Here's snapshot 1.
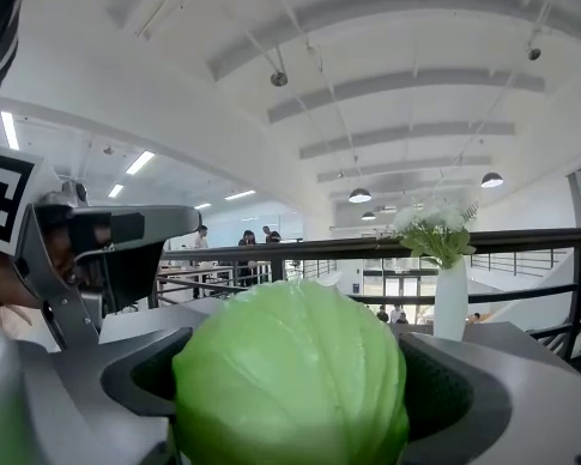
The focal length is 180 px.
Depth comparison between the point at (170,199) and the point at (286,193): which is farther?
The point at (170,199).
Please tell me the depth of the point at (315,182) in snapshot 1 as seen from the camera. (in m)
~6.11 metres.
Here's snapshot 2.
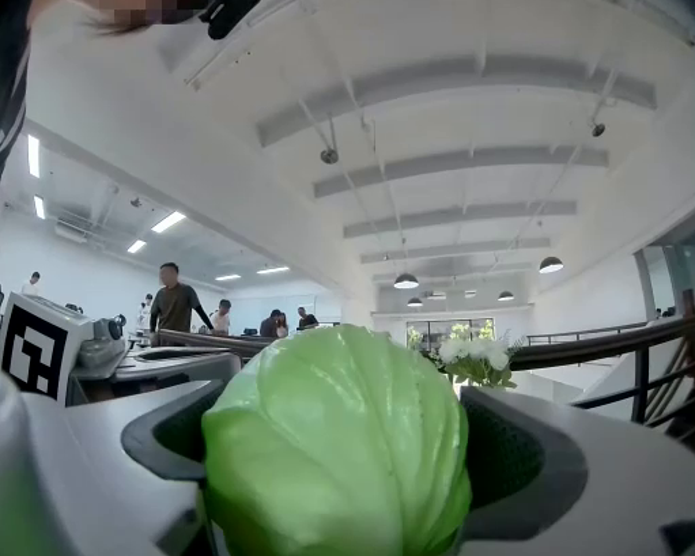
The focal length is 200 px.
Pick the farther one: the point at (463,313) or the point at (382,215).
The point at (463,313).
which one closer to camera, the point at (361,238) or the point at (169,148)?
The point at (169,148).
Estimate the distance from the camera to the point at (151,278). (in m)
~5.16 metres.
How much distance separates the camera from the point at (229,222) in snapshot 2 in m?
~2.08 metres.
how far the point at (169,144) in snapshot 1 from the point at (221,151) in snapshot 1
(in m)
~0.81 metres.
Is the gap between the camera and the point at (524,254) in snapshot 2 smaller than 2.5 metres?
No.
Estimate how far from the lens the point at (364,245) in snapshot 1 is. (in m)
~0.65 metres.
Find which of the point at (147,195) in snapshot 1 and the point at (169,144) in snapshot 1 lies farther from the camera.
The point at (147,195) in snapshot 1.
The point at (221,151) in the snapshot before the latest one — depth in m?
~2.45 metres.
